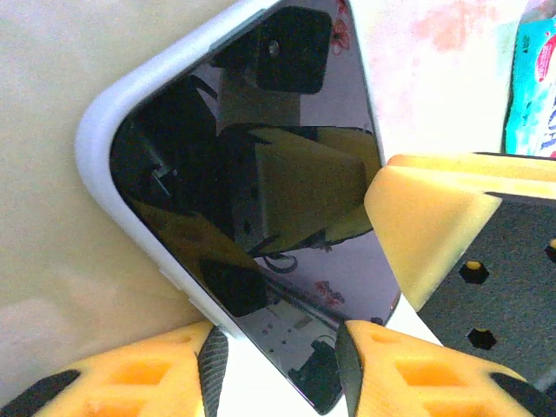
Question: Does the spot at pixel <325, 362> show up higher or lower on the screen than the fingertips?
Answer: lower

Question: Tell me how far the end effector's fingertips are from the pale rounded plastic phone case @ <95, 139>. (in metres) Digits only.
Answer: 0.065

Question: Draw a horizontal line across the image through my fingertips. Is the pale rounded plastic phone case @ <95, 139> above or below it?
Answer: above

